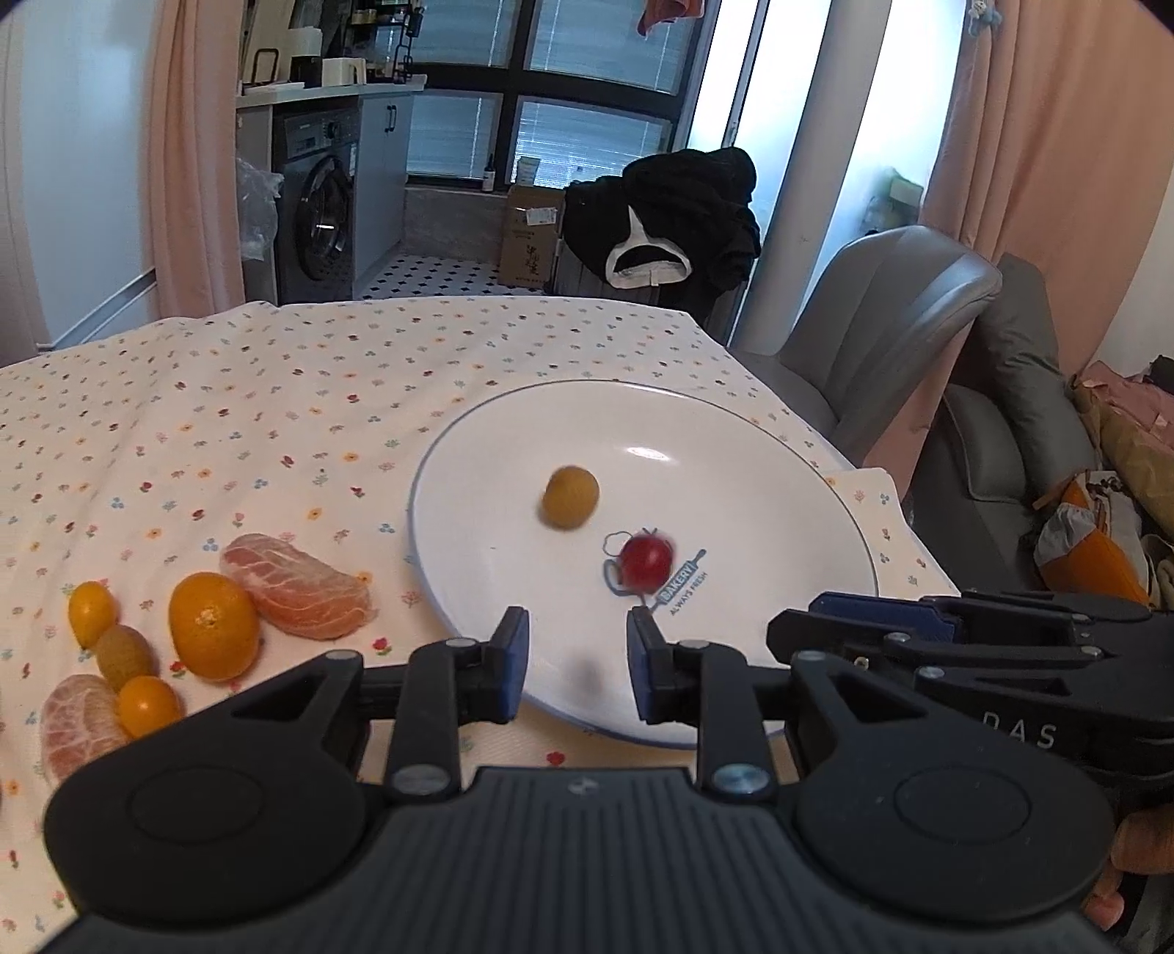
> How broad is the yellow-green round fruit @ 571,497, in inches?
1.0 inches.
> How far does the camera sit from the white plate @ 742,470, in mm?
287 millimetres.
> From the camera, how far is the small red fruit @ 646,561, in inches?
8.8 inches.
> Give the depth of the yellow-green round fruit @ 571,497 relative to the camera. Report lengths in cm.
24.5 centimetres.
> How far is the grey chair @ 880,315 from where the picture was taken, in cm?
93.1 centimetres.
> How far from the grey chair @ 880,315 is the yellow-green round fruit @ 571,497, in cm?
97.7 centimetres.
